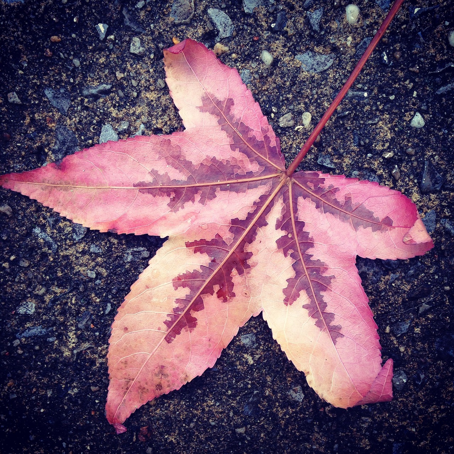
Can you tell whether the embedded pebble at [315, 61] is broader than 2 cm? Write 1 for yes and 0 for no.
0
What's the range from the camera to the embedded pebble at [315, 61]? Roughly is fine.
13 cm
